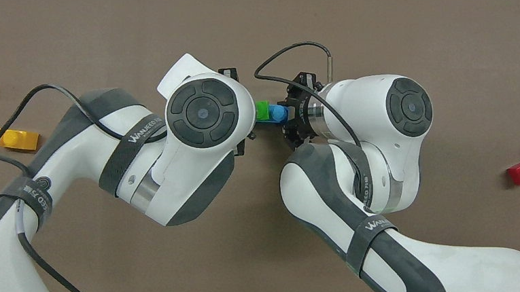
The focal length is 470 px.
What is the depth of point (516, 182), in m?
0.836
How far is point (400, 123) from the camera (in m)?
0.527
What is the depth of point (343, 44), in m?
0.879
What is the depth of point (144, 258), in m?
0.829
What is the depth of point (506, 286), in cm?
39.6
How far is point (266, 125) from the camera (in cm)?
85.3
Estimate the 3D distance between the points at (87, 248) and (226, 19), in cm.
48.1
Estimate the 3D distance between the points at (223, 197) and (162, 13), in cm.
36.6
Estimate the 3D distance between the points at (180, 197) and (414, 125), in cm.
26.8
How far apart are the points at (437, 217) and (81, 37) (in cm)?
73.9
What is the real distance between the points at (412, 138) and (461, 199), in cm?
36.6
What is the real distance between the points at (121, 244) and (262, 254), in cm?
25.2
